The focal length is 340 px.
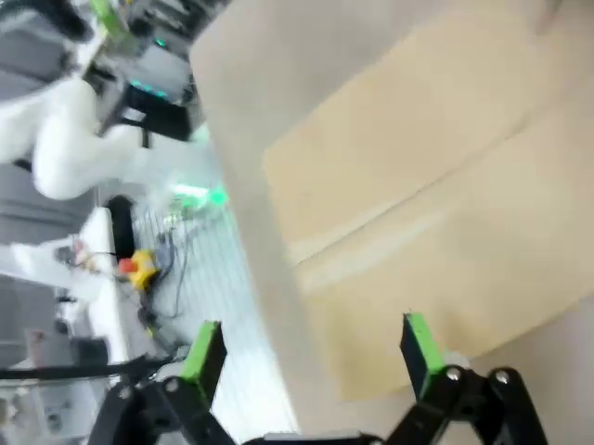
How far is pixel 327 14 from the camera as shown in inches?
17.31

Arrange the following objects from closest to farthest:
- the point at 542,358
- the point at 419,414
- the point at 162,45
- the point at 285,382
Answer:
the point at 419,414 → the point at 542,358 → the point at 285,382 → the point at 162,45

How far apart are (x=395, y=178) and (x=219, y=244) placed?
0.516 metres

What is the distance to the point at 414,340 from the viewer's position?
4.74 inches

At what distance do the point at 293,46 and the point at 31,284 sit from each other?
2.532ft

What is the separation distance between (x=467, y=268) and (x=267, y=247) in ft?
0.941

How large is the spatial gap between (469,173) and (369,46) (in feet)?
0.882

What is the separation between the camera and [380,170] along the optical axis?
25.5 centimetres

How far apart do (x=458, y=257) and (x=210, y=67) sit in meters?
0.591

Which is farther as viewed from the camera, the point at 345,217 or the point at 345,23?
the point at 345,23

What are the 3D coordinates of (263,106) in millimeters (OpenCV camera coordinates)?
(-53, -192, 493)

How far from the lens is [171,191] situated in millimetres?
678

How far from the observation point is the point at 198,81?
2.010 feet

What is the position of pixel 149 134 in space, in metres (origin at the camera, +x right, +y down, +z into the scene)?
(-0.296, -0.192, 0.611)

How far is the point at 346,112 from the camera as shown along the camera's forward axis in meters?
0.281

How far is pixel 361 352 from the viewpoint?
244 millimetres

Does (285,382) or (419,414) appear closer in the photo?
(419,414)

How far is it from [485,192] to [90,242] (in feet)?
3.359

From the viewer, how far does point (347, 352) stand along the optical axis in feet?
0.826

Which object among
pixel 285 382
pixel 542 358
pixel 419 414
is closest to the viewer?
pixel 419 414

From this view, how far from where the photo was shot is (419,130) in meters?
0.240

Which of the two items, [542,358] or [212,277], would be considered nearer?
[542,358]

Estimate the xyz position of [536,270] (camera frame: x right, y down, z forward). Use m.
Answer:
(0.155, 0.026, 0.178)
